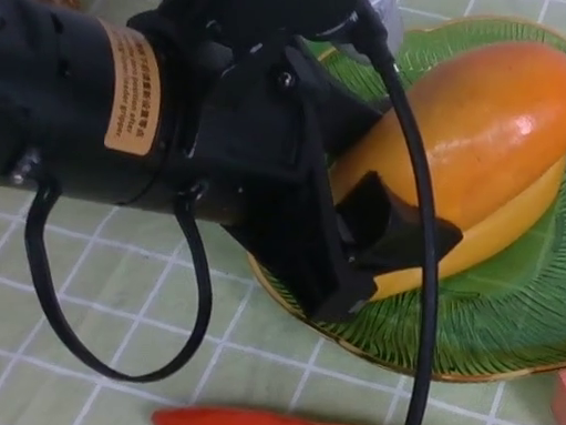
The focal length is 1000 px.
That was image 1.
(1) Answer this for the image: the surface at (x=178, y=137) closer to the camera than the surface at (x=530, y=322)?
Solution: yep
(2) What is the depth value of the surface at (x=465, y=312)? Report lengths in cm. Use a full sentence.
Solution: Relative to the camera, the surface at (x=465, y=312) sits at a depth of 52.0 centimetres.
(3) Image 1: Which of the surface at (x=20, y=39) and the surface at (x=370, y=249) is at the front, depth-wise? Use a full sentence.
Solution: Weighing the surface at (x=20, y=39) against the surface at (x=370, y=249) for camera distance, the nearer is the surface at (x=20, y=39).
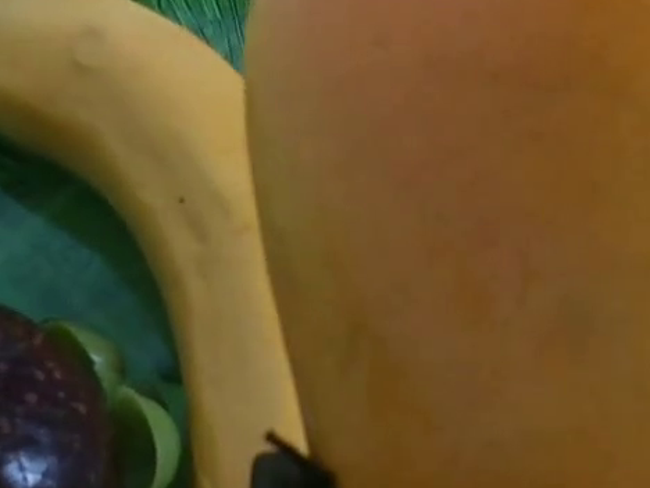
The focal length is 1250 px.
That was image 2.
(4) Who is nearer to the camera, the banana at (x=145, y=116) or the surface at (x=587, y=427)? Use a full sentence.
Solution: In this photo, of the banana at (x=145, y=116) and the surface at (x=587, y=427), the one closer to the camera is the surface at (x=587, y=427).
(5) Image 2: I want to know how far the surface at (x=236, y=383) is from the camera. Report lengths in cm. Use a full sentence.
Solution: The estimated depth of the surface at (x=236, y=383) from the camera is 18.5 centimetres.
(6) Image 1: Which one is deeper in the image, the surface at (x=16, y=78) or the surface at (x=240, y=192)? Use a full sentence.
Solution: Between the surface at (x=240, y=192) and the surface at (x=16, y=78), the object deeper in the scene is the surface at (x=240, y=192).
